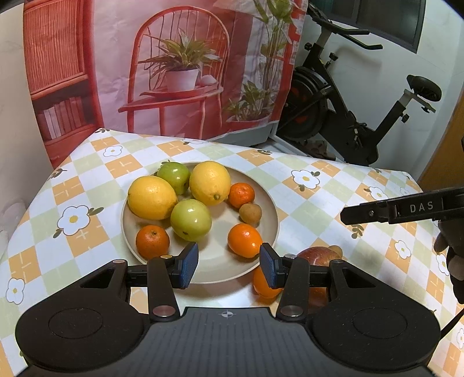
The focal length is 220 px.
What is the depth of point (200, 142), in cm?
44.9
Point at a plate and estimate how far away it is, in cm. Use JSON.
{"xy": [218, 265], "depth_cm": 23.9}
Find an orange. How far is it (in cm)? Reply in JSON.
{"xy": [244, 238], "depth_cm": 23.4}
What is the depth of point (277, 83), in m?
1.069
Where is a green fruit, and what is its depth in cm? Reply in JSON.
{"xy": [190, 217], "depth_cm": 23.2}
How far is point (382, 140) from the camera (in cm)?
115.2
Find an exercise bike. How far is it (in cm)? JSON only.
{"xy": [306, 115], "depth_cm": 124.0}
